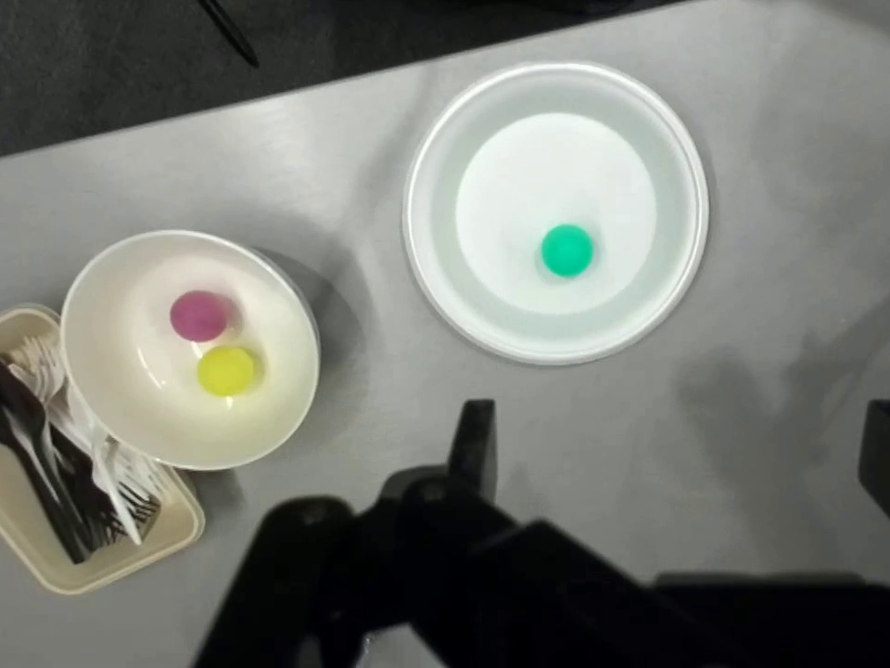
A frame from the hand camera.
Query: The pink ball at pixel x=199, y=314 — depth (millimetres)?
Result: 501 millimetres
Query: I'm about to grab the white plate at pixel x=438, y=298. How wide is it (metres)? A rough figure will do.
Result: 0.23 metres
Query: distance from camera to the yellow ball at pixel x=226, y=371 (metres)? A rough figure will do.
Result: 0.52 metres
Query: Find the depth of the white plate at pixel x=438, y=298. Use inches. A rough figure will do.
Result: 20 inches
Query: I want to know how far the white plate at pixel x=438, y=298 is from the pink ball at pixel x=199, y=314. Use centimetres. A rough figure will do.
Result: 17 centimetres
